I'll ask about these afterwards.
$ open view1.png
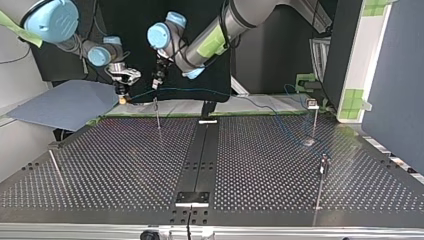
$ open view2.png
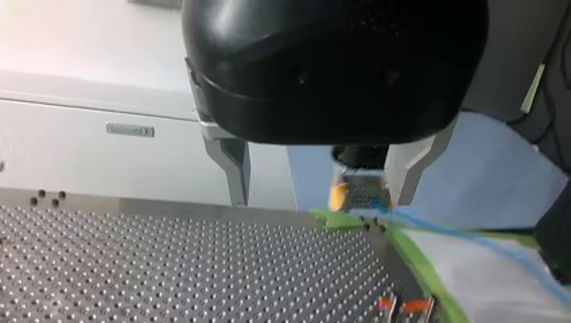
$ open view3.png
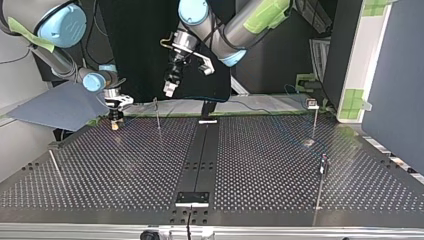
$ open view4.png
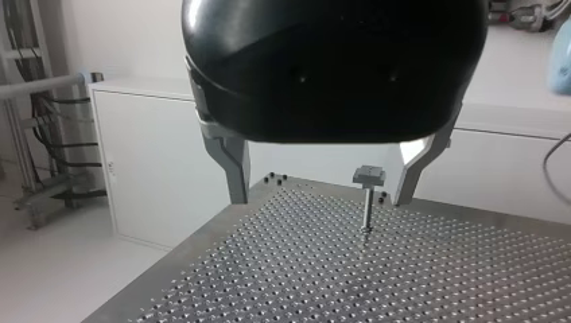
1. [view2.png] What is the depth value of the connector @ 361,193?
about 394 mm
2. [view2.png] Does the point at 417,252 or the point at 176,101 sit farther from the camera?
the point at 176,101
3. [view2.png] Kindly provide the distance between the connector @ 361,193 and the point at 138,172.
about 872 mm
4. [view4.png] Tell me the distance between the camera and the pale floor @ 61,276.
about 1667 mm
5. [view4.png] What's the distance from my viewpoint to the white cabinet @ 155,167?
about 1655 mm
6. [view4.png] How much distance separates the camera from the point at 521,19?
about 1136 mm
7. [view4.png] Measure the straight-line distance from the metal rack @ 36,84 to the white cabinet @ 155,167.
about 657 mm
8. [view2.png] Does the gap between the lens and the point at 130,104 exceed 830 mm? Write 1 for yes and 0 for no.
1
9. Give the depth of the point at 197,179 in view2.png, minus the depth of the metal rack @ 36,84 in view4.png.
-608 mm
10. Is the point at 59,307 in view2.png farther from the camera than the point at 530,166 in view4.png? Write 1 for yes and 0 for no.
0
